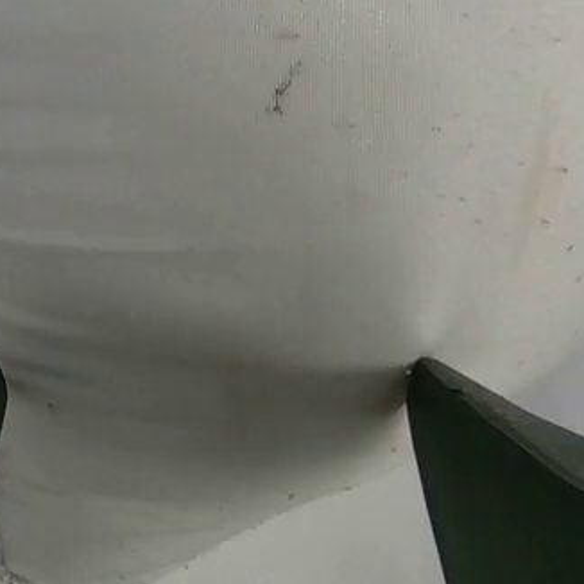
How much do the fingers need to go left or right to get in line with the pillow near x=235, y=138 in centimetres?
0.6 centimeters right
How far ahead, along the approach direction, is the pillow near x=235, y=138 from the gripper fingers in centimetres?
1.3 centimeters
